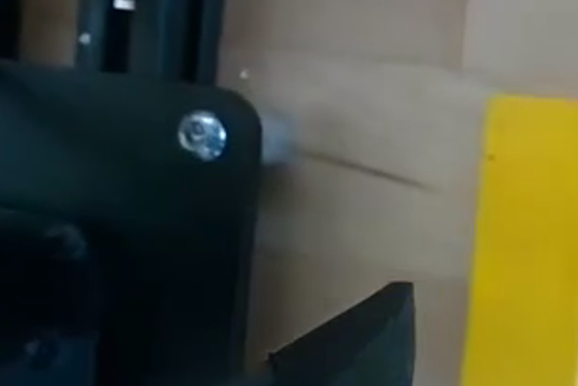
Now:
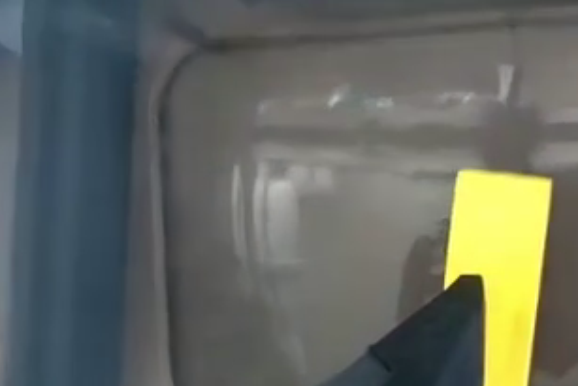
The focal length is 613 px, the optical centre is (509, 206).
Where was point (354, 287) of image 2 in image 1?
out of view
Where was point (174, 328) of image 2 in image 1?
out of view
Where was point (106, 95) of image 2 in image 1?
out of view
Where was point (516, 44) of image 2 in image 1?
out of view
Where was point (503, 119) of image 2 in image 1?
out of view
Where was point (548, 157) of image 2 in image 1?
out of view
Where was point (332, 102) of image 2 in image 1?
out of view
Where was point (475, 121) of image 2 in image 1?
out of view
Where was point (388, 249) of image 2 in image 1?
out of view
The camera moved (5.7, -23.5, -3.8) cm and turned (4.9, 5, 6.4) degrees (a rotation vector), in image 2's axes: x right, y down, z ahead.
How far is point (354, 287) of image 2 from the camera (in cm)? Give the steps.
In image 1: out of view, so can't triangulate
Estimated depth ≈ 18.3 cm
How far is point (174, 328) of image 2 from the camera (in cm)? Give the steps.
In image 1: out of view, so can't triangulate
Estimated depth ≈ 18.8 cm
